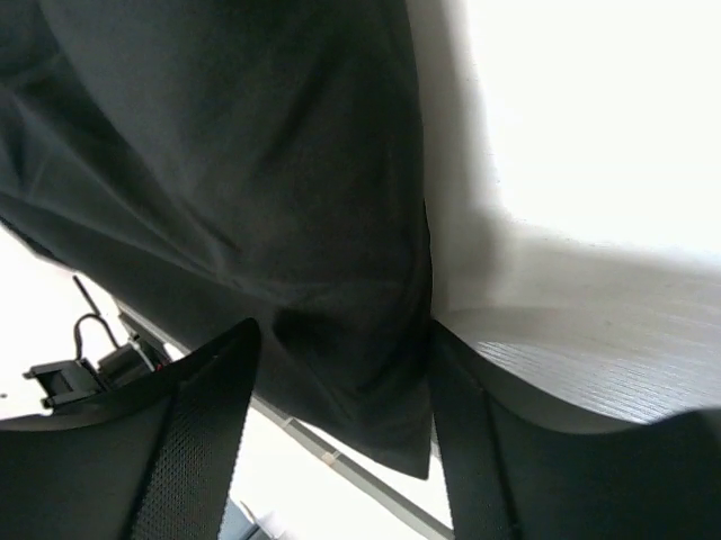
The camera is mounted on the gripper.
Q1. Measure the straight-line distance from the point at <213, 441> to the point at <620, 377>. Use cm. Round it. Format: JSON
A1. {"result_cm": 10}

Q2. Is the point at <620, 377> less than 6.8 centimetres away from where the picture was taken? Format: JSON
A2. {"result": false}

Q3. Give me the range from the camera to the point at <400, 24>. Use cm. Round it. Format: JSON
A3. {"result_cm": 9}

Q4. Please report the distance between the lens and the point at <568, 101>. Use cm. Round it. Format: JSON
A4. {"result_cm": 8}

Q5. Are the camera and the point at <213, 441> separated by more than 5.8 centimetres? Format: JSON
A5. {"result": true}

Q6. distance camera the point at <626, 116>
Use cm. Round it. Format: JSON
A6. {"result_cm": 7}

